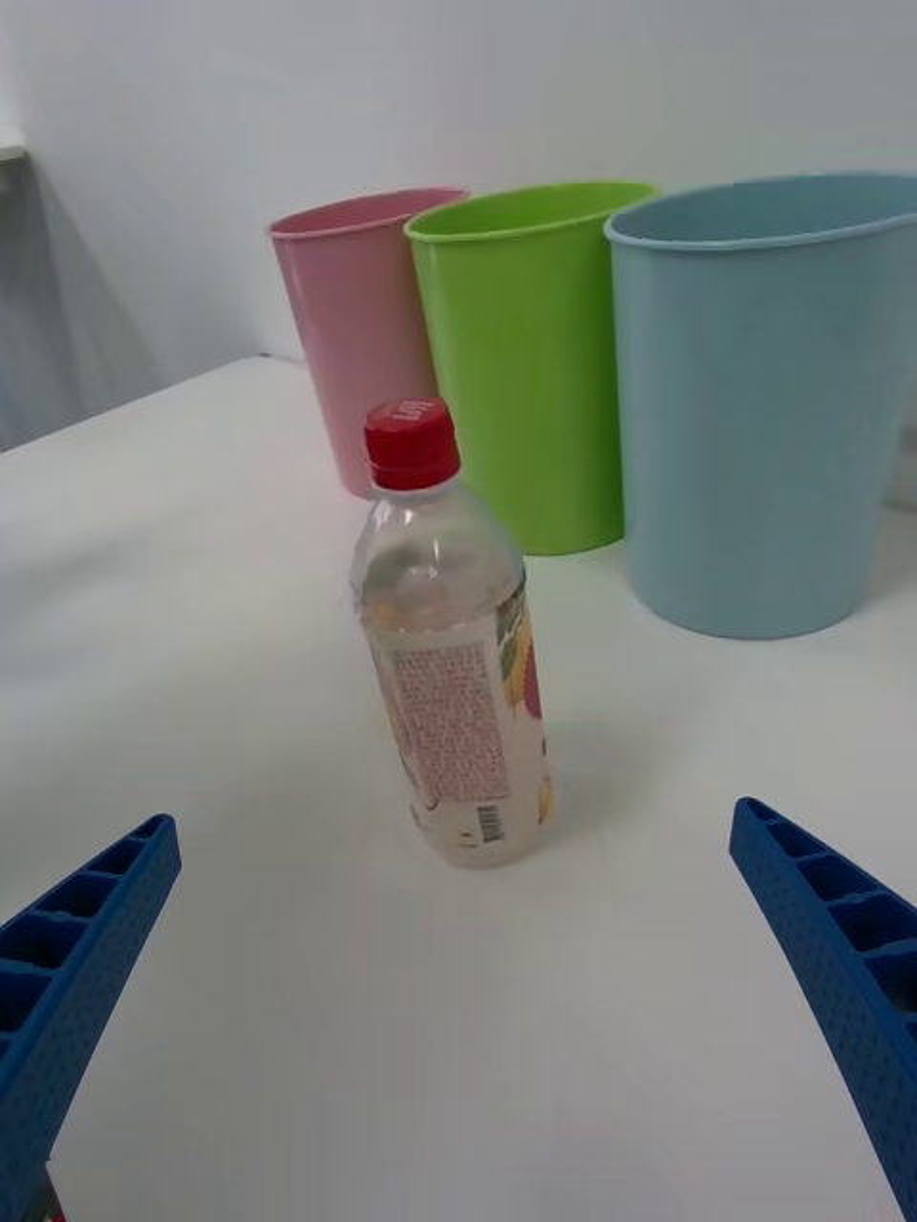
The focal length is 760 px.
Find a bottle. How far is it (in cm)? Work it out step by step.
Location: (453, 638)
Edges: (370, 645), (530, 619)
Span in pixels = √((530 - 370)² + (645 - 619)²) = 162 px
Actual span ≈ 6.2 cm
Distance from the camera = focal length · actual span / span in pixels = 760 · 6.2 / 162 = 29.1 cm
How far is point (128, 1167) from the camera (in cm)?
26.5
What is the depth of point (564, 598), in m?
0.505
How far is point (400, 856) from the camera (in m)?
0.357
